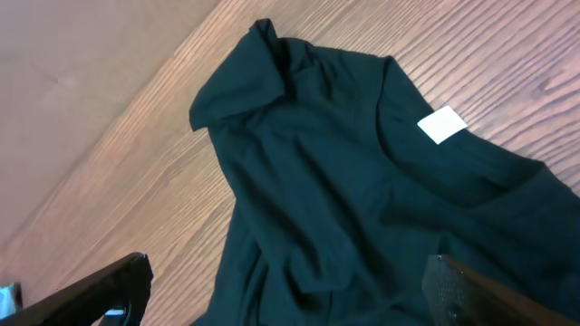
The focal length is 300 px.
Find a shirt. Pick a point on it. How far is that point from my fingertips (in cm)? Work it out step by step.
Where the fingertips would meet: at (286, 269), depth ≈ 9.5 cm
Shirt: at (345, 181), depth ≈ 32.1 cm
Ahead = object depth - fingertip depth = 32.1 - 9.5 = 22.6 cm
Right of the fingertips ≈ 6.4 cm
Down from the fingertips ≈ -1.3 cm
Straight-line distance = √(ahead² + right² + down²) = √(22.6² + 6.4² + (-1.3)²) = 23.5 cm
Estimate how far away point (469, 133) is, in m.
0.28
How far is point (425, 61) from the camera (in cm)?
30.4
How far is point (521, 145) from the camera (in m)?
0.26
